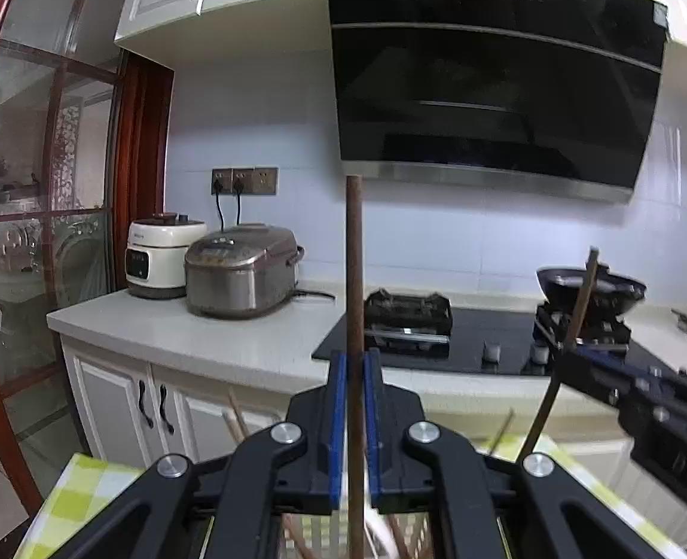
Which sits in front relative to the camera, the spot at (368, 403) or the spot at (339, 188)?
That's the spot at (368, 403).

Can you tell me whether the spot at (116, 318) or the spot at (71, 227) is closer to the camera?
That would be the spot at (116, 318).

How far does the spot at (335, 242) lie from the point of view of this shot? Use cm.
Approximately 118.3 cm.

